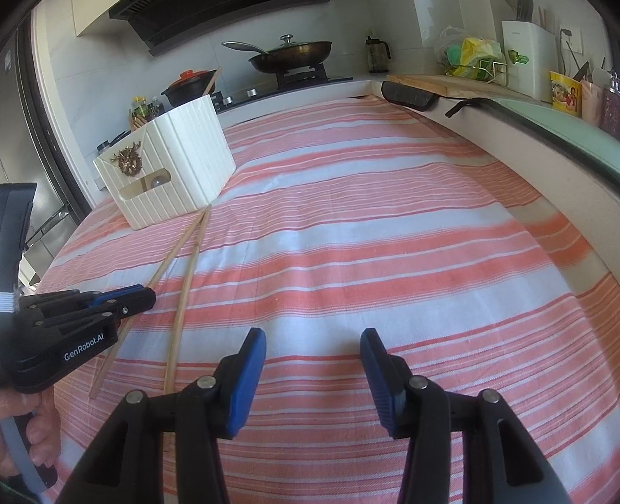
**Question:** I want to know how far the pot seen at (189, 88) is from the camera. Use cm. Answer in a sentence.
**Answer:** Relative to the camera, the pot seen at (189, 88) sits at a depth of 74.2 cm.

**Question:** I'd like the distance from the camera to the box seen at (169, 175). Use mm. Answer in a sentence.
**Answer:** Along the camera's viewing axis, the box seen at (169, 175) is 247 mm out.

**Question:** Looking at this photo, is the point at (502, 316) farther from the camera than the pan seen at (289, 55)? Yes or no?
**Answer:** No

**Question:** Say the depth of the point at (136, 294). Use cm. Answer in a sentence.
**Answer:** The distance from the camera to the point at (136, 294) is 16.1 cm.

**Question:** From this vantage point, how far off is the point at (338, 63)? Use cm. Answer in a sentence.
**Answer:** The point at (338, 63) lies at roughly 98.0 cm from the camera.

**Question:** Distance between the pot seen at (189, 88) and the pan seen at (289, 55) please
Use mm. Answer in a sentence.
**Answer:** The 3D distance between the pot seen at (189, 88) and the pan seen at (289, 55) comes to 402 mm.

